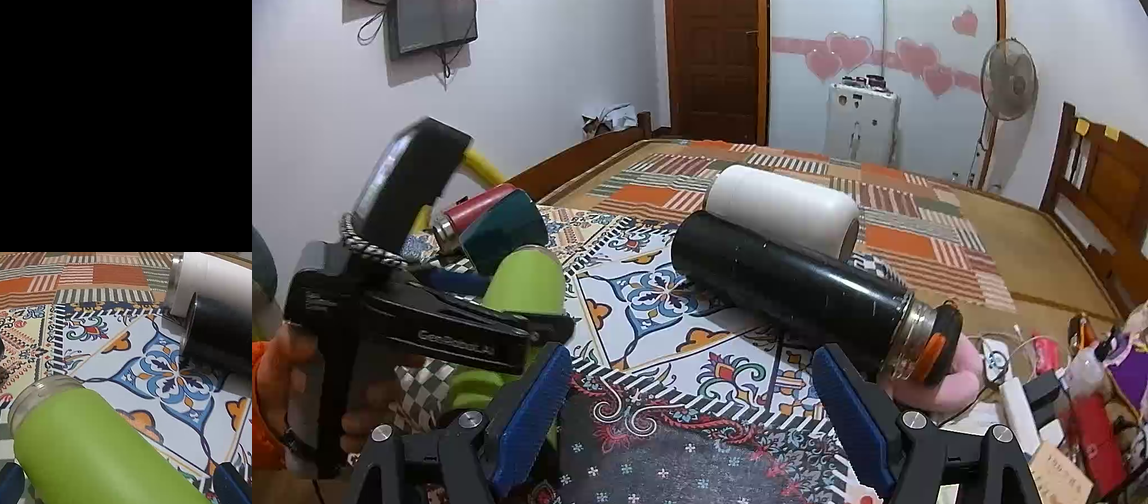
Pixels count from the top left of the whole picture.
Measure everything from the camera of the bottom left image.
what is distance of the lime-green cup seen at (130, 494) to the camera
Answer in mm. 75 mm
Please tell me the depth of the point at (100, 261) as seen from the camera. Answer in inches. 31.6 in
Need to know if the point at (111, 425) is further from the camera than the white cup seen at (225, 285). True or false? False
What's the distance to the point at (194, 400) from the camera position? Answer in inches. 7.3 in
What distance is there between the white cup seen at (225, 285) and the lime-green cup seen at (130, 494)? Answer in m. 0.209 m
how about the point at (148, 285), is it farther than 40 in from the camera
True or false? False
